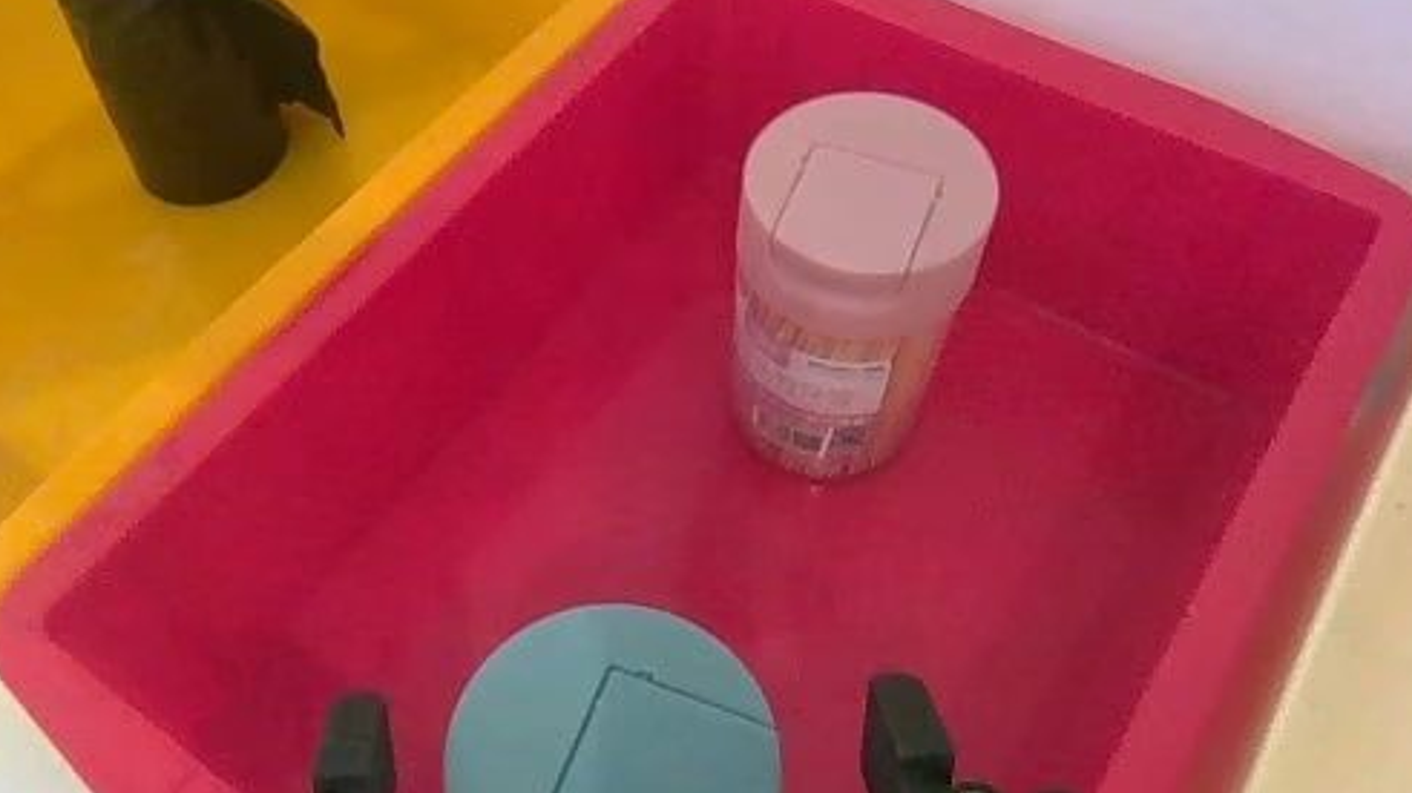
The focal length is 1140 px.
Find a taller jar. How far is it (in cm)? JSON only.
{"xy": [864, 283], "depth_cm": 21.1}
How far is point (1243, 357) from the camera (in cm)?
26.9
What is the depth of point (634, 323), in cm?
30.4
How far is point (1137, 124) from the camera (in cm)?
24.4
